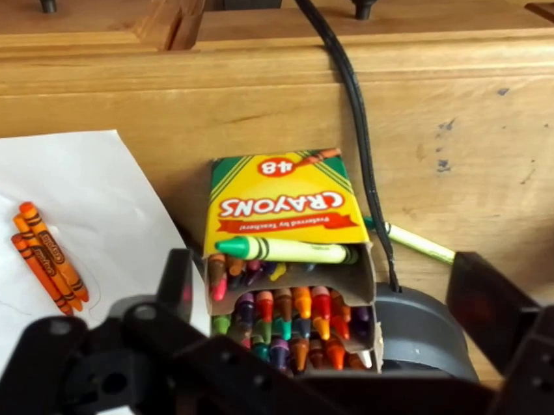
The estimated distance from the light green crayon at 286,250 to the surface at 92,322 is 21 centimeters.
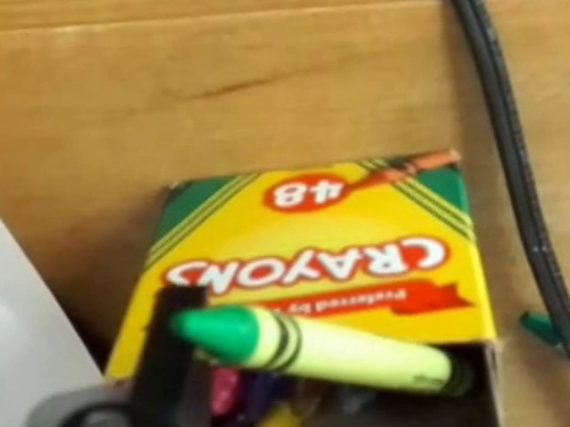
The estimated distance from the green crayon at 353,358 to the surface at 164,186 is 11 centimeters.
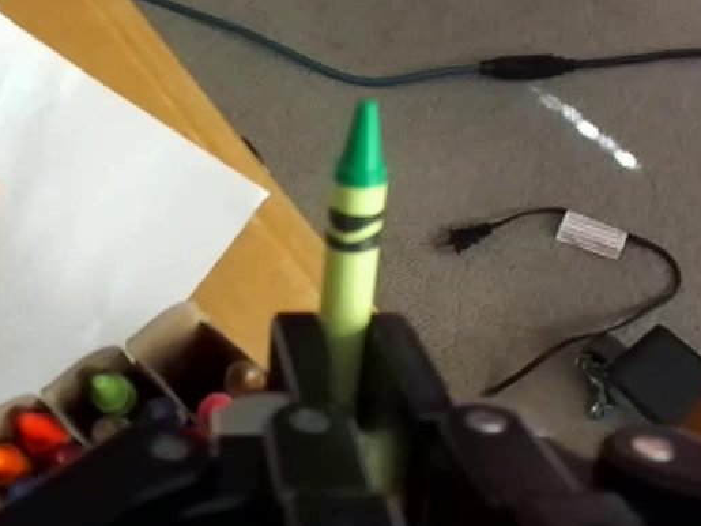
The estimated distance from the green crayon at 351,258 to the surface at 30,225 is 17 centimeters.
